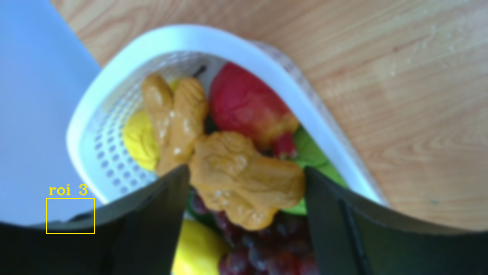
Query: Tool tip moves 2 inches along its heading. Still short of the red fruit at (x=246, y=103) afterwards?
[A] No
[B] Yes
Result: [A]
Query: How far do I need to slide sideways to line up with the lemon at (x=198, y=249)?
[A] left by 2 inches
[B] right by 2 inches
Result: [A]
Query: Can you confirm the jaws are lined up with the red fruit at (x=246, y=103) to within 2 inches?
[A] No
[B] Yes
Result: [B]
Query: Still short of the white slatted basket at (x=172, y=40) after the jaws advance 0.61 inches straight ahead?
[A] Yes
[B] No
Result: [A]
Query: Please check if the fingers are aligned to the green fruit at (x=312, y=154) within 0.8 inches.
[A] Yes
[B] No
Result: [B]
